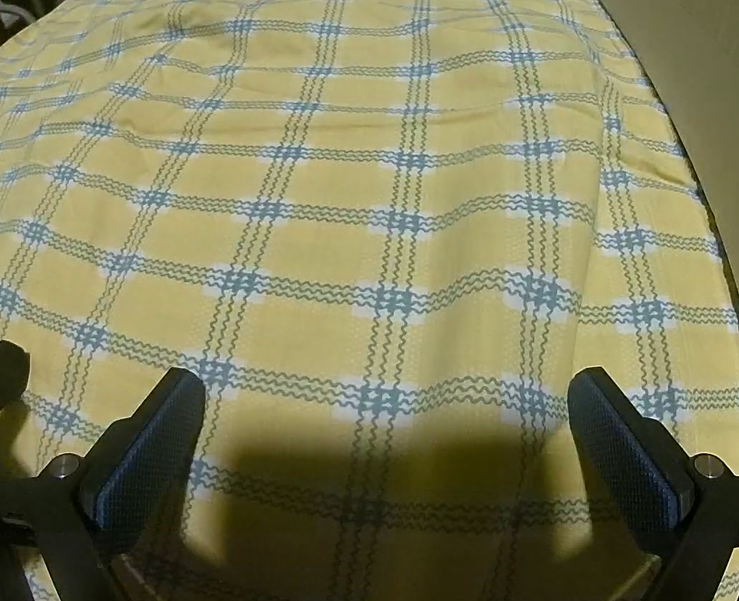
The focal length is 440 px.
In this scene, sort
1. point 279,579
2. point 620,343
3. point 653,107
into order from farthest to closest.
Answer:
point 653,107 → point 620,343 → point 279,579

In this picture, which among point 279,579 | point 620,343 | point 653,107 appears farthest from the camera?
point 653,107

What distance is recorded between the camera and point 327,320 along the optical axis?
0.122m

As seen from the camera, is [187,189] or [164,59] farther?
[164,59]

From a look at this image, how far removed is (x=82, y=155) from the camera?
0.158 m

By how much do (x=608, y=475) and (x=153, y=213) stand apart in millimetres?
162

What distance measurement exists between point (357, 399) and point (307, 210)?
0.066 m

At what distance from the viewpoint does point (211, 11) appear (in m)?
0.200

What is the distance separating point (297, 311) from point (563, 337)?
7.3 centimetres

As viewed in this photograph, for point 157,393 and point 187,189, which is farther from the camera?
point 187,189

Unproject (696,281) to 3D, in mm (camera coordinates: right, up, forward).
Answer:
(110, 3, 119)

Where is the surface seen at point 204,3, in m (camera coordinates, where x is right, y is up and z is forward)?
(-0.100, 0.170, 0.203)

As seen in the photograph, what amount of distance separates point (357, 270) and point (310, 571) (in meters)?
0.084

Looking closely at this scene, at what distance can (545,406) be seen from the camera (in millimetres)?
101

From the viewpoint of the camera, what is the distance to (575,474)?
0.095 metres

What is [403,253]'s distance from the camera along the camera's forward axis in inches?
5.21

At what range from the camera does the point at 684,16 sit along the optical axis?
12.7cm

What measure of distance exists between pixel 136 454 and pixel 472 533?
7.4 centimetres

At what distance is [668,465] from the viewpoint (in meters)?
0.065

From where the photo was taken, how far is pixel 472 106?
158 mm

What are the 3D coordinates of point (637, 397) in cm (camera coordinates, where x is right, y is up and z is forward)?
(7.3, -2.9, 10.4)
